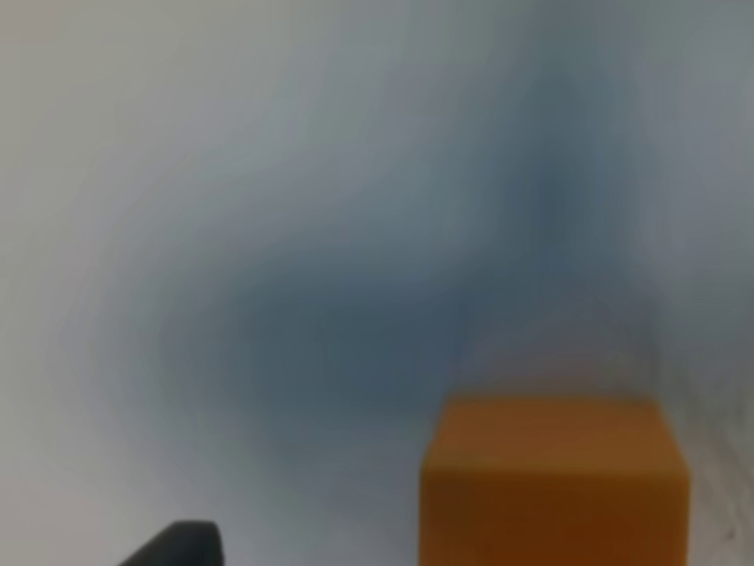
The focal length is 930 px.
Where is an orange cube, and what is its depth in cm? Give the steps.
Location: (553, 498)
Edges: (421, 542), (686, 542)
Size in the image = 686 - 421 = 265 px
Actual size: about 4.0 cm
Distance = focal length * actual size / size in the image = 930 * 4.0 / 265 = 14.0 cm
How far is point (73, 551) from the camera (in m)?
0.190
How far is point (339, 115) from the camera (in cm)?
17.1
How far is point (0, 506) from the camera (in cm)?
18.8
